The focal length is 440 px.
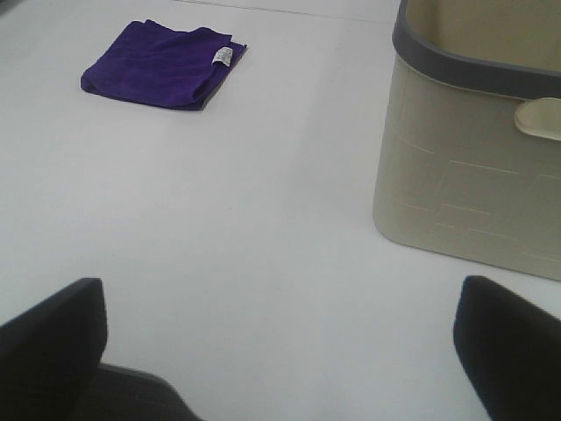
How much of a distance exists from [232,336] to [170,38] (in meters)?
0.454

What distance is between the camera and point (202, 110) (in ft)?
1.803

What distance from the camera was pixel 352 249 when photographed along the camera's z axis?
41.8cm

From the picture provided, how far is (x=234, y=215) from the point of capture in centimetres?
44.2

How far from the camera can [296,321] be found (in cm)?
37.0

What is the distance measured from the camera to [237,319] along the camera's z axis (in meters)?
0.370

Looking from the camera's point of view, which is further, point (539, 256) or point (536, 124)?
point (539, 256)

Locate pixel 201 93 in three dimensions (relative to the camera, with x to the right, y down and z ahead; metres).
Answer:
(-0.100, -0.129, 0.554)

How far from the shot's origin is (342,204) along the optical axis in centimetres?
45.3

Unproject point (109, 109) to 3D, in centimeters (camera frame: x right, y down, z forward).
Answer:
(-21.2, -10.7, 54.6)

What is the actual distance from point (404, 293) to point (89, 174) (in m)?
0.343

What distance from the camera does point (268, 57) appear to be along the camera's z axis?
0.628 metres

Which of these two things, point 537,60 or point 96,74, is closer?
point 537,60

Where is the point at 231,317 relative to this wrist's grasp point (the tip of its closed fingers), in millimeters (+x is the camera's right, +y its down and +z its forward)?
(-41, 71, 251)

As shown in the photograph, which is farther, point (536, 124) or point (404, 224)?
point (404, 224)

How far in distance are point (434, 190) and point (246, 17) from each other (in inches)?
19.15

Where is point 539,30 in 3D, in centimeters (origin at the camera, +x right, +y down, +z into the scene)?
(27.3, -17.4, 46.7)

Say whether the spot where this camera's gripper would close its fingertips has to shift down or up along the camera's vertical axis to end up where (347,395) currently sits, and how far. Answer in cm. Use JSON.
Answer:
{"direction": "down", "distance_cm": 11.9}

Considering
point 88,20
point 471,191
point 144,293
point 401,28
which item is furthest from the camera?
point 88,20

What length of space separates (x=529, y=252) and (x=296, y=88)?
34.1 centimetres

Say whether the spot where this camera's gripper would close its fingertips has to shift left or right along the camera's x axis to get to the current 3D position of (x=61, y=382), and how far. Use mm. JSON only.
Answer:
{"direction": "left", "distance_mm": 48}

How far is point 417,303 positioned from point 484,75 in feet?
0.680

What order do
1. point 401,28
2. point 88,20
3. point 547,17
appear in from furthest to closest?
point 88,20
point 547,17
point 401,28

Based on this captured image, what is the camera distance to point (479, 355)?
11.0 centimetres

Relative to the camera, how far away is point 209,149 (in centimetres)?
50.3

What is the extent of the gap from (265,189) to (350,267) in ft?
0.406

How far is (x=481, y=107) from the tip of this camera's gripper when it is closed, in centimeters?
21.3
